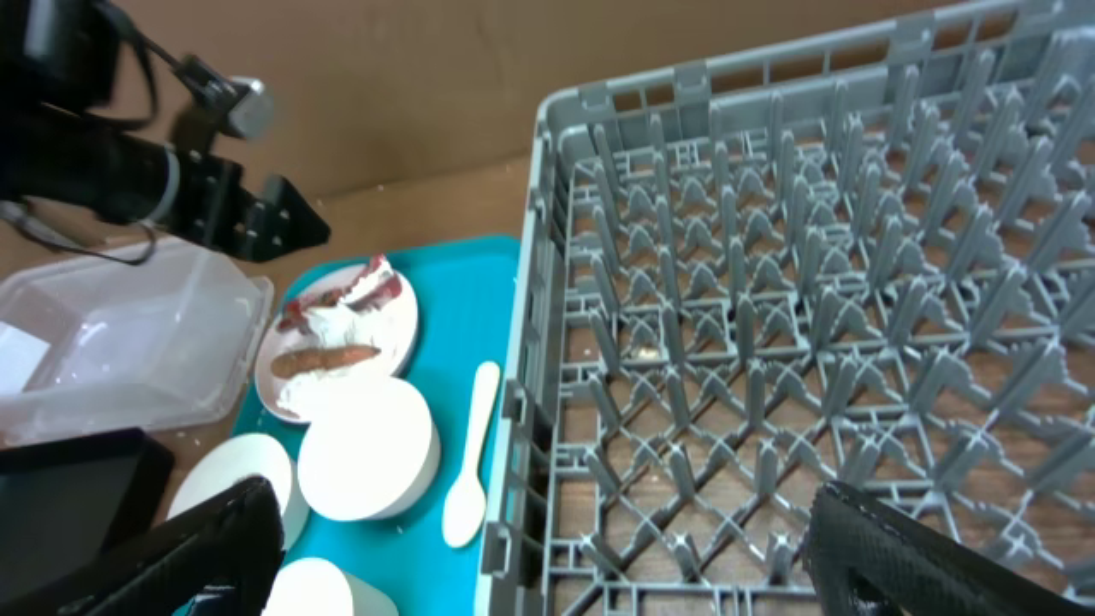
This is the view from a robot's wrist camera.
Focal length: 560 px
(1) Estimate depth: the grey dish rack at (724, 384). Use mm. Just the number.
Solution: 418
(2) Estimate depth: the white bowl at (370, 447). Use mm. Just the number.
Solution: 473
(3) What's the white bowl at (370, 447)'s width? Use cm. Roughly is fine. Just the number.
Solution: 12
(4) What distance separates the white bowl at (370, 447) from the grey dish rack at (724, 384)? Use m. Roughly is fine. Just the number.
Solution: 0.30
